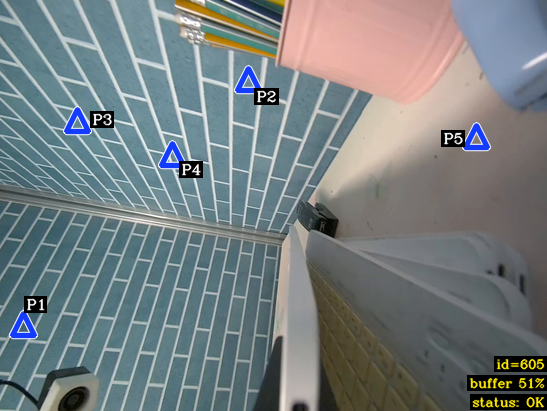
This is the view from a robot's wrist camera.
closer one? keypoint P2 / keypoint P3 Keypoint P2.
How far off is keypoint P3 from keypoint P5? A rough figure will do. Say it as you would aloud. Fifty-six centimetres.
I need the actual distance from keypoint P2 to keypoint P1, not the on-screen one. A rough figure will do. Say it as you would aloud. Seventy-five centimetres.
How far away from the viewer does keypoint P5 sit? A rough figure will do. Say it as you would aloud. Twelve centimetres.
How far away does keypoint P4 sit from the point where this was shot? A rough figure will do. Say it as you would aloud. Forty-eight centimetres.
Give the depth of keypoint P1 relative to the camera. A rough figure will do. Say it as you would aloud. Fifty-nine centimetres.
